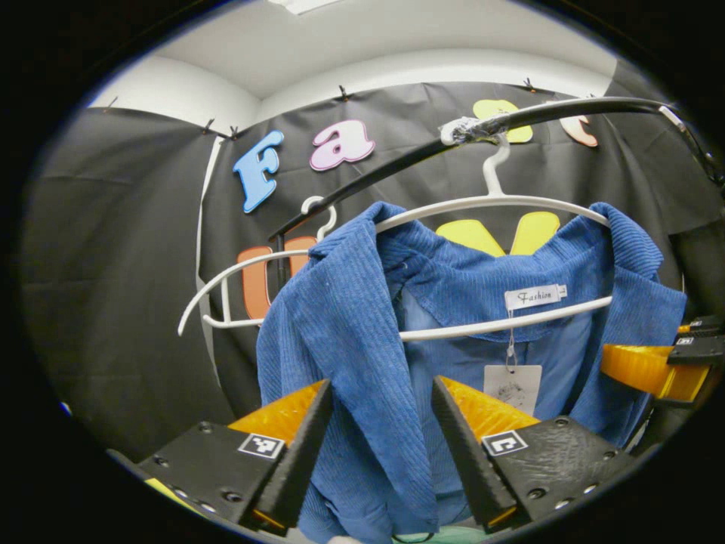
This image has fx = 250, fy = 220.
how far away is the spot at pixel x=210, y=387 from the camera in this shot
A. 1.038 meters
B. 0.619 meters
B
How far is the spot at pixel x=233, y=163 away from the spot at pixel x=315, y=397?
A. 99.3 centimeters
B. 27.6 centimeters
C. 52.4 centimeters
A
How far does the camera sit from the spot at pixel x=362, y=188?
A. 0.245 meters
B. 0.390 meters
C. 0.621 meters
A
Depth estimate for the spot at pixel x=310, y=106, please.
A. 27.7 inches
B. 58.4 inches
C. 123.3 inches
A
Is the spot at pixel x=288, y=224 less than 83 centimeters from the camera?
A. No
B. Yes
B
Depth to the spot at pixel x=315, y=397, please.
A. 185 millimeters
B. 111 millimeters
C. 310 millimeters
B
